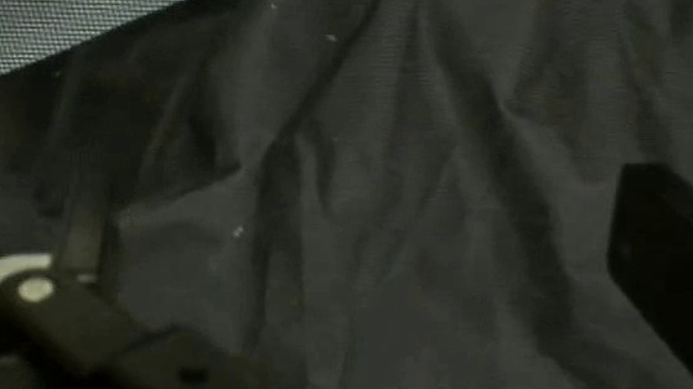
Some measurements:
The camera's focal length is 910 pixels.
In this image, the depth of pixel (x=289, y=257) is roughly 24.0 cm.
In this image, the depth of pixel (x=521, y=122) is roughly 22.9 cm.
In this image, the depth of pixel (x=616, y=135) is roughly 23.3 cm.
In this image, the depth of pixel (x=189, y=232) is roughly 23.1 cm.
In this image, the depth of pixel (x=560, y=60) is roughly 22.8 cm.
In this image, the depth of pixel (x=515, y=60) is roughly 22.7 cm.
